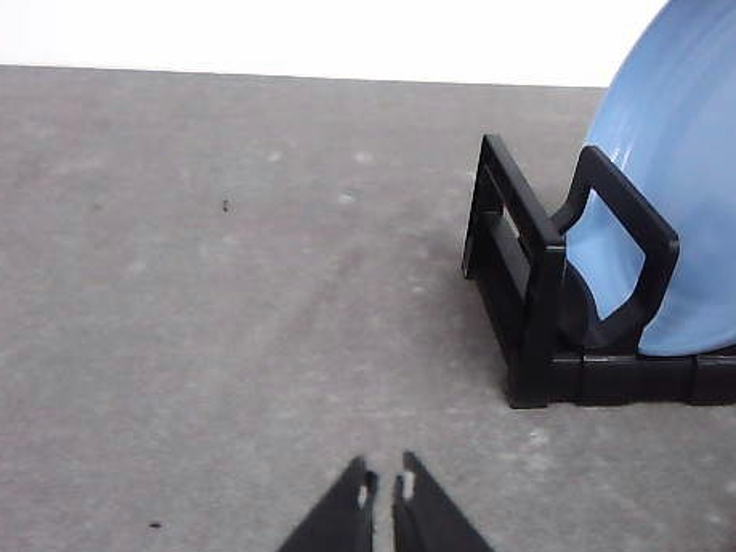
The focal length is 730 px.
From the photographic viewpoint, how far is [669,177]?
37.7 cm

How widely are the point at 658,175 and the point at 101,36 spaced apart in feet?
1.703

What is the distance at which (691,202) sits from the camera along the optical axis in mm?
354

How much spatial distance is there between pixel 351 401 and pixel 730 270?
0.567 ft

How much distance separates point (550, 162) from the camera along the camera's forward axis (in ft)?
1.832

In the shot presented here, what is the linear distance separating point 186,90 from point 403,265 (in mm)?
338

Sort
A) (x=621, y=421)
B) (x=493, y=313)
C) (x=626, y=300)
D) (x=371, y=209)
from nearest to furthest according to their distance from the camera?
(x=621, y=421), (x=626, y=300), (x=493, y=313), (x=371, y=209)

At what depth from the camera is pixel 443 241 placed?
439mm

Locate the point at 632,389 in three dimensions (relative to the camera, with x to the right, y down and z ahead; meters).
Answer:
(0.115, 0.049, 0.314)

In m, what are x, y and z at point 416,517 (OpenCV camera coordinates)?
(0.007, 0.033, 0.099)

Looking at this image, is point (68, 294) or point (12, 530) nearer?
point (12, 530)

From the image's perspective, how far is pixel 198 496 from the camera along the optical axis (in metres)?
0.261

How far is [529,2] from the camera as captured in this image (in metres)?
0.686

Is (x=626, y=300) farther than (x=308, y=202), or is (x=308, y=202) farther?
(x=308, y=202)

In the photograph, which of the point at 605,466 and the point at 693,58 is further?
the point at 693,58

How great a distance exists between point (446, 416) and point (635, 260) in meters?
0.122

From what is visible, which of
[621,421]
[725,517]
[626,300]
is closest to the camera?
[725,517]

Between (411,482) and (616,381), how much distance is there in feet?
0.735

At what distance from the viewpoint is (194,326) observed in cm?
35.1

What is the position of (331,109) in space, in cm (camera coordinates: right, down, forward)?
(-3.1, -14.2, 63.2)

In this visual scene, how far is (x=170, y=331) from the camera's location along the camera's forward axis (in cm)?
34.6

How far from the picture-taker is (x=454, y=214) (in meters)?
0.473

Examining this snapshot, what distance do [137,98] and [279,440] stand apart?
1.405 feet
